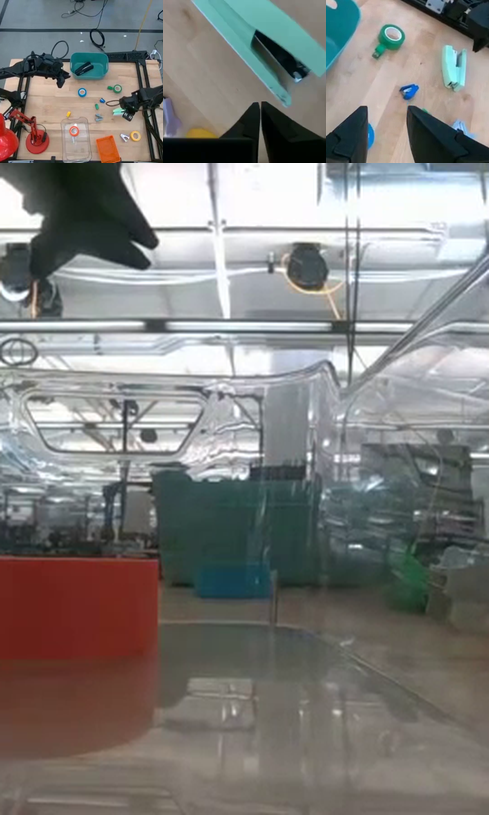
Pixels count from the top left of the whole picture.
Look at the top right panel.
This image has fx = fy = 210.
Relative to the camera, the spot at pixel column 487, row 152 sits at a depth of seven centimetres.
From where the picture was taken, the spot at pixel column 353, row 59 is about forty-five centimetres away.
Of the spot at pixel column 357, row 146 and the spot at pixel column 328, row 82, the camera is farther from the spot at pixel column 328, row 82.
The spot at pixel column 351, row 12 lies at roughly thirty-nine centimetres from the camera.
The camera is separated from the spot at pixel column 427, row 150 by eight centimetres.
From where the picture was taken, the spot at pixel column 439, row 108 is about forty-eight centimetres away.
